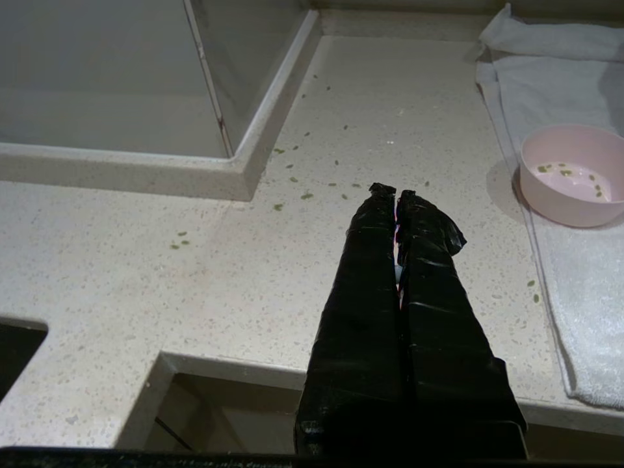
How far from the camera would you say the pink bowl @ (586, 175) is, in centimeters? It's about 42.9 cm away.
How far from the camera would you say the white towel @ (616, 286) is, in centimeters? It's about 34.0 cm away.
How far from the camera would you say the counter @ (129, 260) is, in centimeters? It's about 41.8 cm away.
How far from the camera would you say the surface at (436, 100) is, in centimeters? It's about 56.3 cm away.
